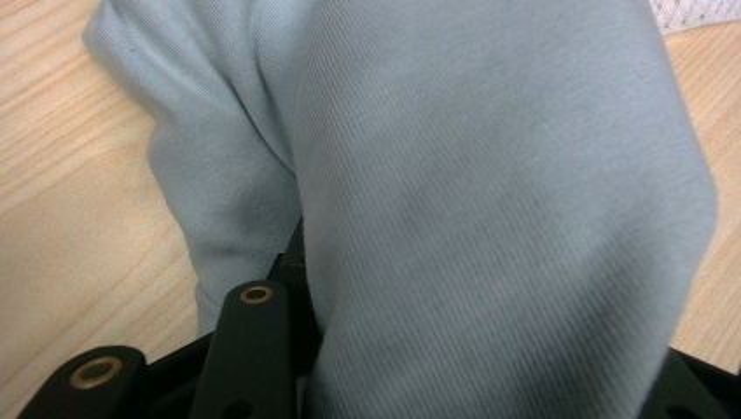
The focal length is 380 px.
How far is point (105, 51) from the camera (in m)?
0.101
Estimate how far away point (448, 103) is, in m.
0.070
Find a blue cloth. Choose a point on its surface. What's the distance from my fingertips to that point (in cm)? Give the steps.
Where the fingertips would meet: pixel (402, 234), depth ≈ 11.4 cm
Blue cloth: pixel (490, 175), depth ≈ 6.5 cm
Forward = object depth - fingertip depth = 6.5 - 11.4 = -4.9 cm
Right of the fingertips ≈ 1.1 cm
Down from the fingertips ≈ -1.3 cm
Distance = √(forward² + right² + down²) = √((-4.9)² + 1.1² + (-1.3)²) = 5.2 cm
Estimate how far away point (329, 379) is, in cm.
6.4
